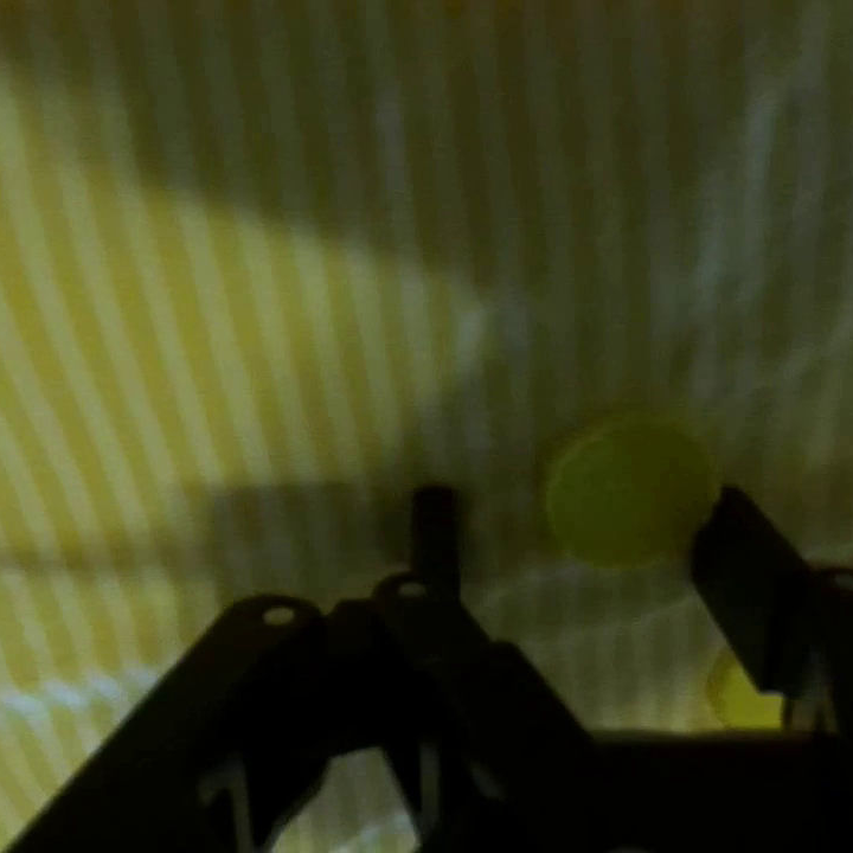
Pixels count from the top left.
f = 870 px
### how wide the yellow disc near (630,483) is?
3.0 cm

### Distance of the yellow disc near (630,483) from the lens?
15.3 cm

